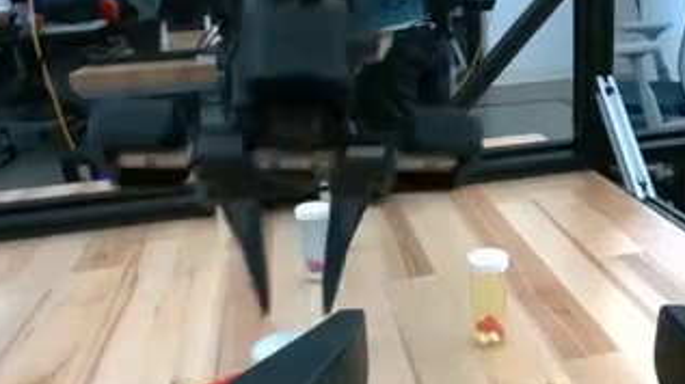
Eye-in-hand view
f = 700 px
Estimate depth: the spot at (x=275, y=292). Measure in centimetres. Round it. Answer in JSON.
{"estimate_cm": 59}
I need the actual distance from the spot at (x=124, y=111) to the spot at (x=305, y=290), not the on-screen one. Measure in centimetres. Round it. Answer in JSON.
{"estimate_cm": 27}
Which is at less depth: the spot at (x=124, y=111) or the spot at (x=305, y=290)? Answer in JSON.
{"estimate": "spot at (x=124, y=111)"}
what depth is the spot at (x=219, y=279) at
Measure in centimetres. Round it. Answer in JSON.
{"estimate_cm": 62}
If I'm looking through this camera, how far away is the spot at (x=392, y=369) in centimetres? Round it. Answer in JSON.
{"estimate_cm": 45}
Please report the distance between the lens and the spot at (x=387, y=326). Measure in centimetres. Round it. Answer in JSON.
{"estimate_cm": 50}
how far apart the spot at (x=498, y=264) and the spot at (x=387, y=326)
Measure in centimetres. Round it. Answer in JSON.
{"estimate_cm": 10}
